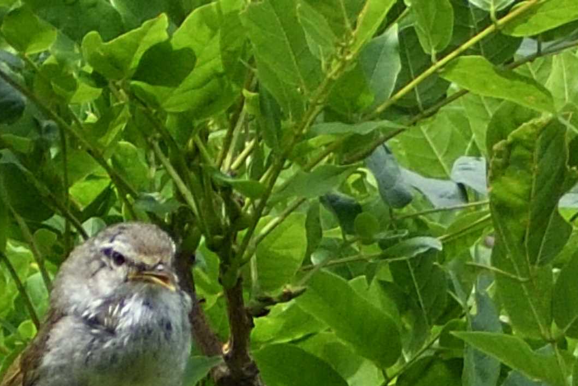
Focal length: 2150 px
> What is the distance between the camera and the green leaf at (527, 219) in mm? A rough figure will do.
566 mm
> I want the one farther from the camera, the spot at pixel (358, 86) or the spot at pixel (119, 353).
the spot at pixel (119, 353)
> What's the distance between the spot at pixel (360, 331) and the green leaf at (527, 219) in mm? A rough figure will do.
80 mm
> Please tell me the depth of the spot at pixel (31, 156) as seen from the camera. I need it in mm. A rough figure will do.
651 mm
